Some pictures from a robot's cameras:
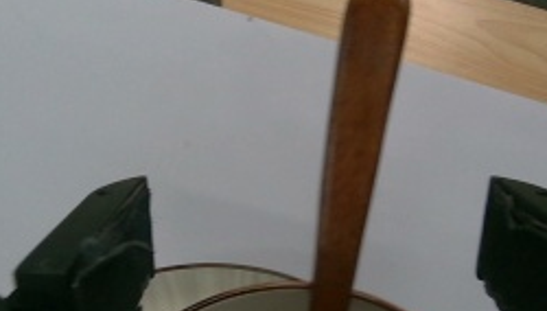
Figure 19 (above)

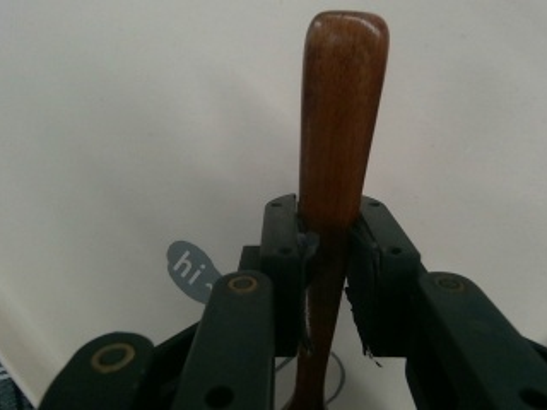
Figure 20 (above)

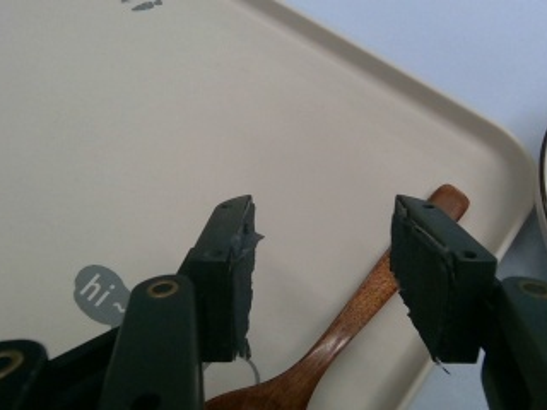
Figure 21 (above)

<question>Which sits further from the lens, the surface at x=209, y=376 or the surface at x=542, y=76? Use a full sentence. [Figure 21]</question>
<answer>Of the pair the surface at x=542, y=76 and the surface at x=209, y=376, the one farther out is the surface at x=542, y=76.</answer>
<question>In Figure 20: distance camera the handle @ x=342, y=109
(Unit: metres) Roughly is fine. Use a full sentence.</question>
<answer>In camera coordinates, the handle @ x=342, y=109 has a depth of 0.07 metres.</answer>
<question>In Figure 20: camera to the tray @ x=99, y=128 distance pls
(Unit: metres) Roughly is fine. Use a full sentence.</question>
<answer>In camera coordinates, the tray @ x=99, y=128 has a depth of 0.17 metres.</answer>
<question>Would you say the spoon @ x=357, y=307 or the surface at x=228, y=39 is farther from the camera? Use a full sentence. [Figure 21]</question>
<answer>Of the spoon @ x=357, y=307 and the surface at x=228, y=39, the camera is farther from the surface at x=228, y=39.</answer>
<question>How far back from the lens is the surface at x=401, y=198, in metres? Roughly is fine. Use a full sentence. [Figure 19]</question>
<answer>Looking through the camera, the surface at x=401, y=198 is about 0.22 metres away.</answer>
